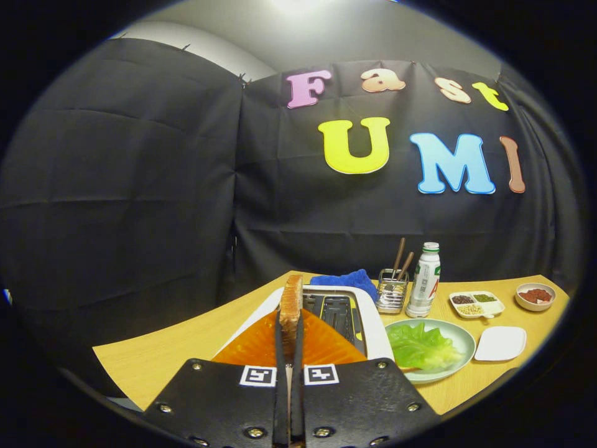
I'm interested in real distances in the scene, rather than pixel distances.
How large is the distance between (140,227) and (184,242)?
20.9cm

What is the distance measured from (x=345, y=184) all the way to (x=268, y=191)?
350mm

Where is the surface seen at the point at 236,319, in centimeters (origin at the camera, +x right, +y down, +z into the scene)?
(-14.0, 24.9, 40.2)

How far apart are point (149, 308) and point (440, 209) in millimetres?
1171

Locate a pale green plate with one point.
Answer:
[462, 339]

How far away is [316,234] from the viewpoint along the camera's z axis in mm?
836

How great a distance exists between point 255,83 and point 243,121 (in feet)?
1.22

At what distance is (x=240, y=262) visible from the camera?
3.270 feet

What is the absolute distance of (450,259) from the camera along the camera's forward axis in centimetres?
60.8

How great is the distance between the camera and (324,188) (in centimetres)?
82.4

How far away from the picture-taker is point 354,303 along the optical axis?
7.94 inches

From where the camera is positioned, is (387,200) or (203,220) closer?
(387,200)

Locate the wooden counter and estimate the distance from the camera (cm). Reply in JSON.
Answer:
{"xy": [167, 355], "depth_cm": 23.4}

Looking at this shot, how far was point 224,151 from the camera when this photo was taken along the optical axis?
2.979 feet

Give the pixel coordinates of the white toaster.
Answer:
[344, 311]

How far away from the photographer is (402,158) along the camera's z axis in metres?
0.69

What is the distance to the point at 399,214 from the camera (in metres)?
0.70

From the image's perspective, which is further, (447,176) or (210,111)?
(210,111)

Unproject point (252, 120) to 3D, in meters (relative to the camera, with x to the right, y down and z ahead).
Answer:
(-0.241, -0.649, 0.953)

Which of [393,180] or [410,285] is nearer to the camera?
[410,285]
